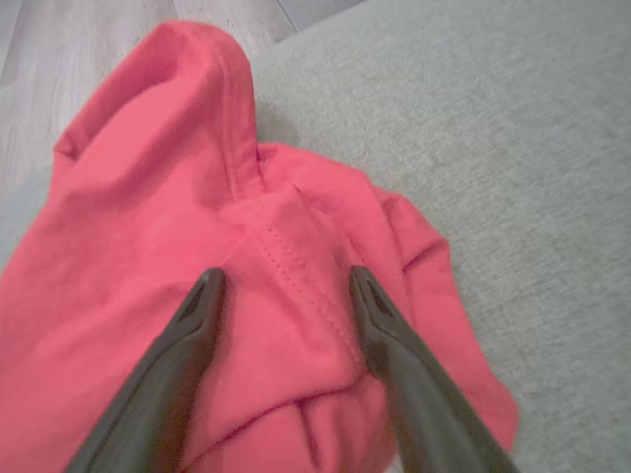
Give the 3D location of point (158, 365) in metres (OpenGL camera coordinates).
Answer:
(-0.034, -0.028, -0.066)

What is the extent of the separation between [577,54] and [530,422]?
0.17 metres

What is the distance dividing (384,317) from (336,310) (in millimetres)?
14

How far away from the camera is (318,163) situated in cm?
13.7

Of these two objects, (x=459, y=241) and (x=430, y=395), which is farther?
(x=459, y=241)

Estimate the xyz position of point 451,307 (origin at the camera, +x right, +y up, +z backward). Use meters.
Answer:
(0.045, -0.024, -0.109)

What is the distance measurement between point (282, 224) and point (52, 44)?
1607 millimetres

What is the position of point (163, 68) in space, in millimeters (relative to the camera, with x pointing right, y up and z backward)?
(-78, 87, -161)

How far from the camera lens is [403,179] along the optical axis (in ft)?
0.51

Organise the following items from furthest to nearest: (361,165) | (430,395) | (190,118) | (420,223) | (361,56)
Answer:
(361,56) → (361,165) → (190,118) → (420,223) → (430,395)

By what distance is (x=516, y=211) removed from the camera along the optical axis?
0.445 ft

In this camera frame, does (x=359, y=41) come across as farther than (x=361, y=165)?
Yes

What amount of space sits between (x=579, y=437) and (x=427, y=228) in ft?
0.27

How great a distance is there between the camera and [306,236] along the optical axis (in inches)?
4.08

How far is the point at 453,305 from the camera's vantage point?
0.11 m

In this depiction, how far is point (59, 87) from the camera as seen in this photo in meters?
0.99

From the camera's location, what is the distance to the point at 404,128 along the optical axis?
0.17 meters

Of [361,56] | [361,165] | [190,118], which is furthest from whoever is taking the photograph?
[361,56]

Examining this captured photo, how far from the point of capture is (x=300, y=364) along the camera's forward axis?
0.273 ft

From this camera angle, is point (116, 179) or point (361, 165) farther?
point (361, 165)

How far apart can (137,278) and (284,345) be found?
63 mm

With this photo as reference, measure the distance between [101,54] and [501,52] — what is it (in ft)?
4.16

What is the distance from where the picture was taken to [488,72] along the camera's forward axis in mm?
173
